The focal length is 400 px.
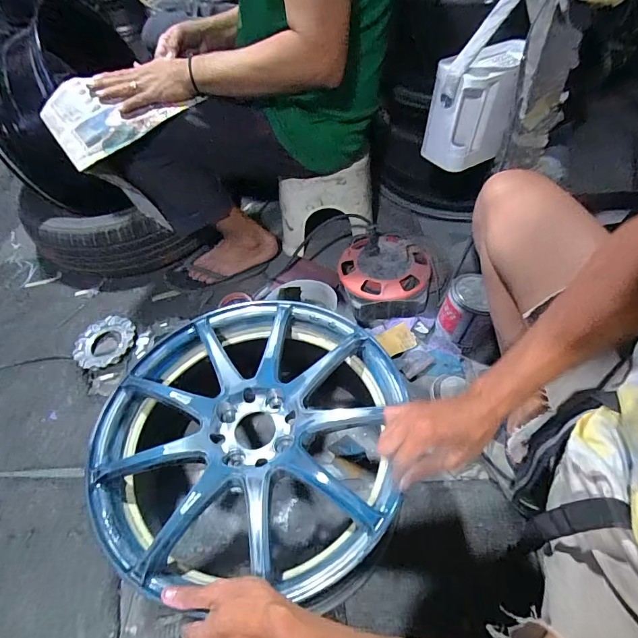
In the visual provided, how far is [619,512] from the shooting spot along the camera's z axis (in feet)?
1.022

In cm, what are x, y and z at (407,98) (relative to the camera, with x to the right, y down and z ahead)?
(19.6, -49.1, 88.4)

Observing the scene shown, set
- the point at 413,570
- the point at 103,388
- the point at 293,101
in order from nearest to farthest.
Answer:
the point at 413,570 → the point at 293,101 → the point at 103,388

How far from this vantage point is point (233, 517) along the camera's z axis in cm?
64.5

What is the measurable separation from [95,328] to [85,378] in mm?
120

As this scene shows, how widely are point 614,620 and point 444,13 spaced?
90.6cm

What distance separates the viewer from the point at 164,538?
45.7 centimetres

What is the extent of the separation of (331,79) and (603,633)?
734 millimetres

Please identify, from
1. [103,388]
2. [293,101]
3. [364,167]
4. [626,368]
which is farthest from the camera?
[364,167]

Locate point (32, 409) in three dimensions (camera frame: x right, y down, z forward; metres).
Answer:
(-0.572, 0.179, 0.792)

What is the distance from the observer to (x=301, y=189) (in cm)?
89.2

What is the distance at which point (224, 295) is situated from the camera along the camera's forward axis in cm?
96.8

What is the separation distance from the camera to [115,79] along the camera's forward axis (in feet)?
2.133

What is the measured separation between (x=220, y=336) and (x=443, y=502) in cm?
45.9

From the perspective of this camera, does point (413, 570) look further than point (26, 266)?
No

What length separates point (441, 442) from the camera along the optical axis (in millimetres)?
433

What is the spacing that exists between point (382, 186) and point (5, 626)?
1146mm

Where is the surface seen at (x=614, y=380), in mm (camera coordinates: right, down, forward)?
(301, 62, 404)

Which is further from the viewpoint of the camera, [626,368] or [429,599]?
[429,599]

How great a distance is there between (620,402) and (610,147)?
4.197ft

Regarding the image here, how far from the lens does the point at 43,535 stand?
2.094 feet

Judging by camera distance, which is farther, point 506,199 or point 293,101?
point 293,101

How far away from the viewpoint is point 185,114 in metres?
0.670
